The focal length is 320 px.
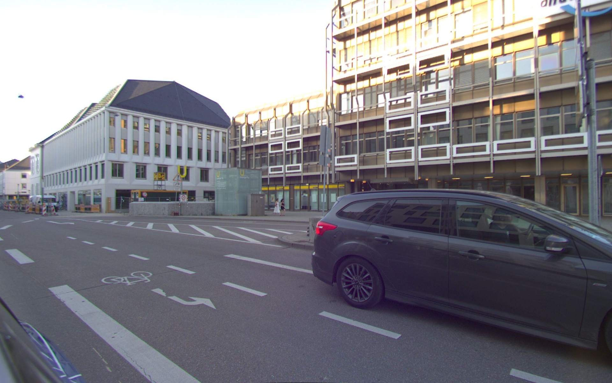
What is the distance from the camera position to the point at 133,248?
884 cm

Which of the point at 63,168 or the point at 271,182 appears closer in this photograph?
the point at 271,182

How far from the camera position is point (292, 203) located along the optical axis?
120ft

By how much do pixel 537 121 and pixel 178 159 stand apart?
4350cm

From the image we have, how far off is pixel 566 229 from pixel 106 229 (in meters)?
16.7

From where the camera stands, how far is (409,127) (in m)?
24.7

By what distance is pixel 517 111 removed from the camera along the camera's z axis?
2138 centimetres

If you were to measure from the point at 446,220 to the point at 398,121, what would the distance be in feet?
80.7

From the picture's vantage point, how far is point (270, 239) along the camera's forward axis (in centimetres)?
1044

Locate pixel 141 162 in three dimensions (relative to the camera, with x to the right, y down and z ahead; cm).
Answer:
(-2190, -376, 4359)

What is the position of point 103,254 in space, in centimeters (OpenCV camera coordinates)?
(-498, 157, 801)

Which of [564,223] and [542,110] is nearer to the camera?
[564,223]

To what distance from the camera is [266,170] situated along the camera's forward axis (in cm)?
3903

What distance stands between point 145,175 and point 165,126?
866 centimetres

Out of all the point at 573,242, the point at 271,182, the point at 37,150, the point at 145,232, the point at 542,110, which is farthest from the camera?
the point at 37,150

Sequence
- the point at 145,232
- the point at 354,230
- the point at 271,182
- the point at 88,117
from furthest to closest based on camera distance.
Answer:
the point at 88,117, the point at 271,182, the point at 145,232, the point at 354,230

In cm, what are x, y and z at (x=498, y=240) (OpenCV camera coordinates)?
(228, 56, 369)

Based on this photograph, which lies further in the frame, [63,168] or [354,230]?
[63,168]

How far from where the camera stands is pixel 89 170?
1787 inches

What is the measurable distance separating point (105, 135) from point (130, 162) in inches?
172

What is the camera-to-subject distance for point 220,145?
53.1 m

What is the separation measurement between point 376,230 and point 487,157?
21267mm

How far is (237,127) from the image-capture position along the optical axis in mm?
44115
